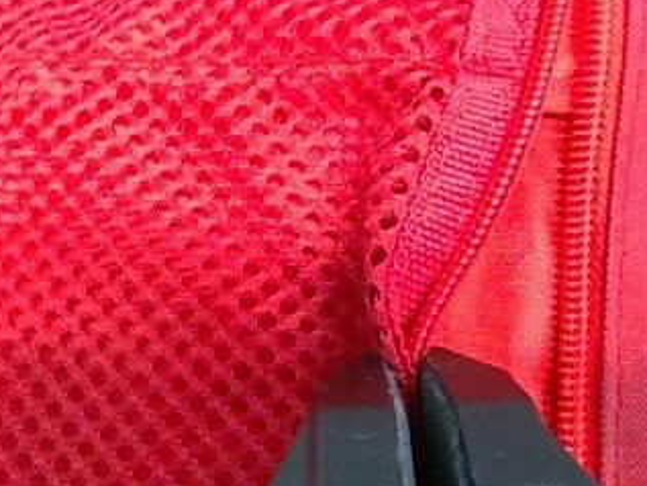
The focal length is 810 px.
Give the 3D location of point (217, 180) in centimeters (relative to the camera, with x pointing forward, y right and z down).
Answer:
(11.6, -1.5, -0.9)

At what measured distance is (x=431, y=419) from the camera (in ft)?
0.259

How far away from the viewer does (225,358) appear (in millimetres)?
107

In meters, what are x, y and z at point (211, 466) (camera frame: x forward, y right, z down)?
(0.102, -0.014, 0.029)

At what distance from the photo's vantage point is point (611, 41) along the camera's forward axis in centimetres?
11.6

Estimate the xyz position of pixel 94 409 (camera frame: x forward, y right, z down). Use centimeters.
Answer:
(10.8, -3.1, 2.3)

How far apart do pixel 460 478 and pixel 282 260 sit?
4.8 cm

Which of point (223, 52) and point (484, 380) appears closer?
point (484, 380)

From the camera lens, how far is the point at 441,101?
108mm

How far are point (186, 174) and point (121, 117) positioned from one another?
16 mm

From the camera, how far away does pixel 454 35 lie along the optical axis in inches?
4.44

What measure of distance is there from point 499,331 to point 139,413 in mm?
49

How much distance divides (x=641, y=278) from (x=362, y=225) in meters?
0.037

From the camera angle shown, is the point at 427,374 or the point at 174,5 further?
the point at 174,5

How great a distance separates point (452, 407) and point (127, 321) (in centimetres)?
5.3

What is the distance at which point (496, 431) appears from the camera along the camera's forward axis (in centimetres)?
7.1

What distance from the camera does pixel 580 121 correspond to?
111 mm

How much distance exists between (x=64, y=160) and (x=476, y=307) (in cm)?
6.6

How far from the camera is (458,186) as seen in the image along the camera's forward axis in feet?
0.341

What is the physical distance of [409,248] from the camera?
0.332 feet

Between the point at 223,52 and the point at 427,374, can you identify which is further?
the point at 223,52
